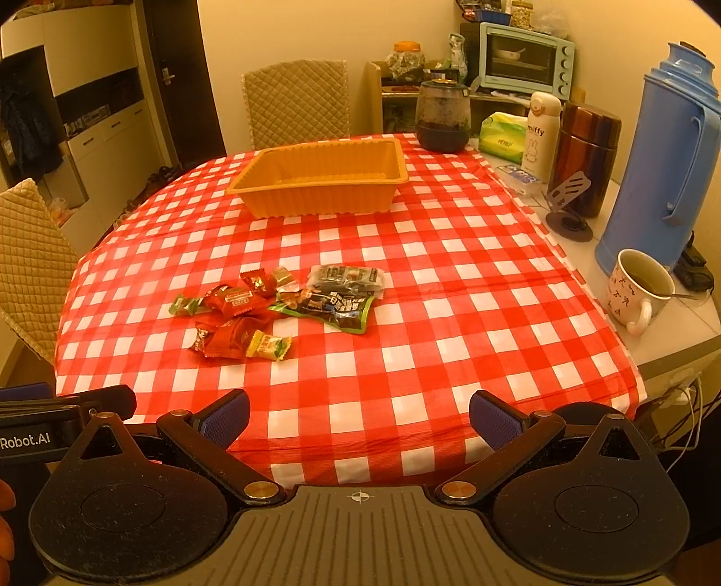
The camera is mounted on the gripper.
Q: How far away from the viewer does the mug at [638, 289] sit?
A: 0.272 m.
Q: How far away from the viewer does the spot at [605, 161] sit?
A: 0.410 m.
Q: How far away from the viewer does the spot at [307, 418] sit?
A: 0.281 m.
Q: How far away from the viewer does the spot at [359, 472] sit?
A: 0.253 m.
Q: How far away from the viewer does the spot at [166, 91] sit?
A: 2.341 m.
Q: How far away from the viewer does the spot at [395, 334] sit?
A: 0.339 m.
